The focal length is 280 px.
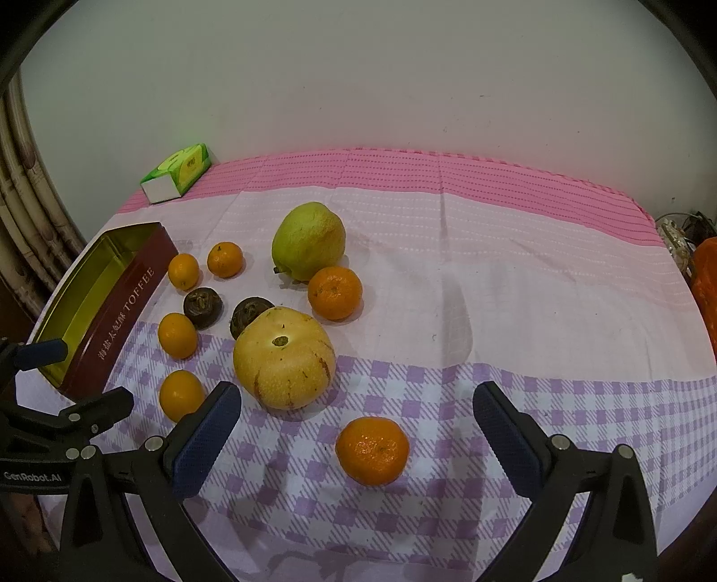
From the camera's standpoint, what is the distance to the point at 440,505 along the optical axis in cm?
12.8

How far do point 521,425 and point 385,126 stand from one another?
471mm

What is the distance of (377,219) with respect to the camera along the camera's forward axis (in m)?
0.30

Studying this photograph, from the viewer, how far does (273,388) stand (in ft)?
0.47

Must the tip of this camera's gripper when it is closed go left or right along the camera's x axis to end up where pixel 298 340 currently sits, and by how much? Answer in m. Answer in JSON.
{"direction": "left", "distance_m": 0.036}

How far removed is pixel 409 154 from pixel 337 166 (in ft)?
0.41

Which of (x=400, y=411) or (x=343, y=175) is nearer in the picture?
(x=400, y=411)

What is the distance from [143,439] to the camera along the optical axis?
6.15 inches

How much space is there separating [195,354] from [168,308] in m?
0.08

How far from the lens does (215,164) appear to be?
0.48 m

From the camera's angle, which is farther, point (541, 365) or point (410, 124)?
point (410, 124)

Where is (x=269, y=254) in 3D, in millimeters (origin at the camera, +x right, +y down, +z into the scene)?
(-92, -51, 277)

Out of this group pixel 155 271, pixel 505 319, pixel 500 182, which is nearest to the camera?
pixel 505 319

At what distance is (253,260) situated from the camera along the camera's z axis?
0.897 ft

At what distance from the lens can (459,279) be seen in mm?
235

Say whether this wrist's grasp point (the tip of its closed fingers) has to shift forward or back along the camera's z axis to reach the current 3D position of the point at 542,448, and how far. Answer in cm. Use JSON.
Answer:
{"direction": "back", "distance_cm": 7.3}

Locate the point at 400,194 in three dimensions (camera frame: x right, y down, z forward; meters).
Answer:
(0.057, -0.142, 0.335)

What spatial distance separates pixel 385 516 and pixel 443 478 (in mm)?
43

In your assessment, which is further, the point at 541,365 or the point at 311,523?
the point at 541,365

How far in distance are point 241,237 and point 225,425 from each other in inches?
10.38

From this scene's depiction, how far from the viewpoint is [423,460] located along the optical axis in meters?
0.15

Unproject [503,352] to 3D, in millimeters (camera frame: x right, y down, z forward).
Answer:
(111, 36, 186)

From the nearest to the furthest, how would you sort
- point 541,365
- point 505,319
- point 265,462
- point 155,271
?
point 265,462 → point 541,365 → point 505,319 → point 155,271

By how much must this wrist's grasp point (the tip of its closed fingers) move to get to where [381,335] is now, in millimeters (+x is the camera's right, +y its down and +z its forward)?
(18, -12, 80)

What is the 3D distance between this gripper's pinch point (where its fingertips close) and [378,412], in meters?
0.06

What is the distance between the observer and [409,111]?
1.205 feet

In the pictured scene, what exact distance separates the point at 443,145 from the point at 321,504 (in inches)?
19.87
